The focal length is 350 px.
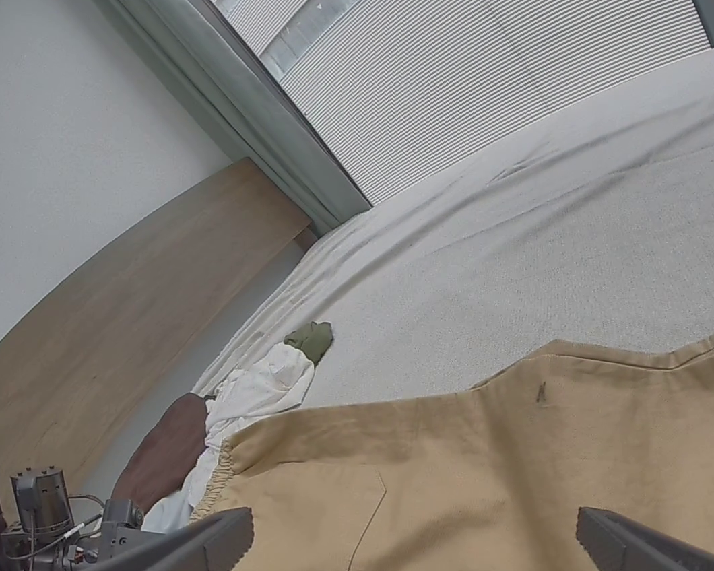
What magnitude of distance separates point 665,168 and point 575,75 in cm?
80.5

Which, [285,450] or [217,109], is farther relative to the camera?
[217,109]

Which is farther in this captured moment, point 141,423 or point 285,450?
point 141,423

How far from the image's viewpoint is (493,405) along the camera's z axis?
7.29 inches

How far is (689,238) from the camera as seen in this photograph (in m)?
0.20

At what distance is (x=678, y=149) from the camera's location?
28.8cm

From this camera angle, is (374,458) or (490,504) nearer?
(490,504)

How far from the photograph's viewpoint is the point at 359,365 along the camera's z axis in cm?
40.2

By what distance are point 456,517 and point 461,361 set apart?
5.63 inches

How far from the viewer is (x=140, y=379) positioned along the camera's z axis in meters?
0.88

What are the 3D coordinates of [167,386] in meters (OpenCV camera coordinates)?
(-0.555, 0.271, 0.935)

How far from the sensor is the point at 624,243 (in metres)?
0.25

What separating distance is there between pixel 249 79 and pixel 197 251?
0.65 meters

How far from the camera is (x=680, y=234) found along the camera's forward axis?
0.21 m

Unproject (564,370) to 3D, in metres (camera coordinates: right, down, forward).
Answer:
(0.103, 0.040, 0.150)

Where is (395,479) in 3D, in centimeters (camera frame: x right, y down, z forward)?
(2.2, 12.5, 20.3)

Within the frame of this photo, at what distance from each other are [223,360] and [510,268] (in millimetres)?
788

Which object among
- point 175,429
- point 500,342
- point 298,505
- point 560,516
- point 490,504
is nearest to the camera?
point 560,516

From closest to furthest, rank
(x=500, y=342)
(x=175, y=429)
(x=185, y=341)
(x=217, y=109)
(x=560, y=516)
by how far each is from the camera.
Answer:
(x=560, y=516) < (x=500, y=342) < (x=175, y=429) < (x=185, y=341) < (x=217, y=109)

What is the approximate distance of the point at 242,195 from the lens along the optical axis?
4.384 feet

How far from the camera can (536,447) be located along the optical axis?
0.441 ft

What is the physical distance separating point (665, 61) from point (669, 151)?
80.5 cm

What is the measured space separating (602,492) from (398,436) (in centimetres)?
14.6
